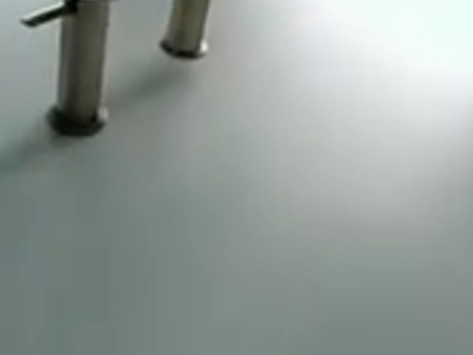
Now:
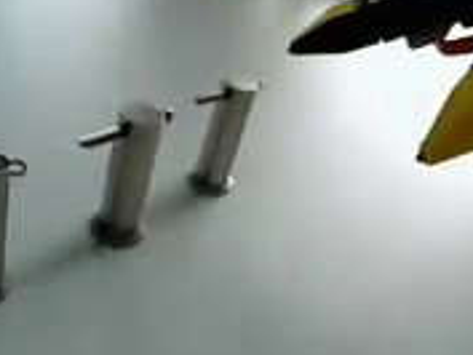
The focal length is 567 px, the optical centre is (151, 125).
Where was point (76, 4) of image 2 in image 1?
out of view
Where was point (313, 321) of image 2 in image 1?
[294, 193]
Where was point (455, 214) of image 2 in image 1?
[432, 85]
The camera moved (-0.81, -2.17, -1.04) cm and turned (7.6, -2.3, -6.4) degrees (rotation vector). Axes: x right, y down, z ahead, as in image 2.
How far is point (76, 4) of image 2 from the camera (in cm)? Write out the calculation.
Match in image 1: out of view, so can't triangulate
Estimated depth ~ 53.7 cm
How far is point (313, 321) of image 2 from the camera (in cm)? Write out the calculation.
Match in image 1: (294, 193)
Lens distortion: too large to triangulate
Estimated depth ~ 24.3 cm
